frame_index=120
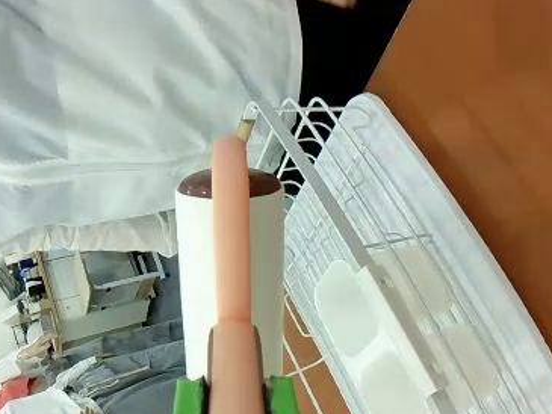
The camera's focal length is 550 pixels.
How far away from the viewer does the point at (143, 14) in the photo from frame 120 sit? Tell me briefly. Somewhere near 585 mm.
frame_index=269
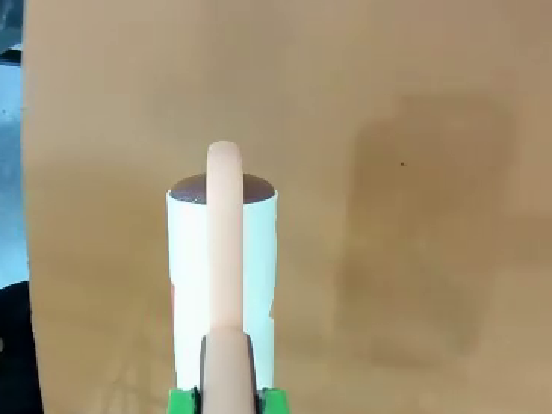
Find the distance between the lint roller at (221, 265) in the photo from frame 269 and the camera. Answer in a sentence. That's 159 mm.
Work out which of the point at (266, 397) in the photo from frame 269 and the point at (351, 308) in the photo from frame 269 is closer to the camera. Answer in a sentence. I'd say the point at (266, 397) in the photo from frame 269.
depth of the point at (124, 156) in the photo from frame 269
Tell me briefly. About 335 mm from the camera.
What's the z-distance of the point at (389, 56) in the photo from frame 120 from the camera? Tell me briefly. Approximately 549 mm.
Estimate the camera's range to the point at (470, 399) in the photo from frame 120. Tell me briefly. Looks like 381 mm.
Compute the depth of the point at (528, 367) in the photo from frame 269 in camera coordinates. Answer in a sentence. That's 247 mm.
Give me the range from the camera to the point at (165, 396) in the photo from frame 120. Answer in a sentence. It's about 1699 mm away.
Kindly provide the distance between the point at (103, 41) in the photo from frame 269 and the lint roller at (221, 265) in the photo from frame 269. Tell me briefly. About 226 mm, straight-line.
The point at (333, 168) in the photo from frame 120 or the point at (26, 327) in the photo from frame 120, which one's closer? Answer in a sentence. The nearer one is the point at (333, 168) in the photo from frame 120.
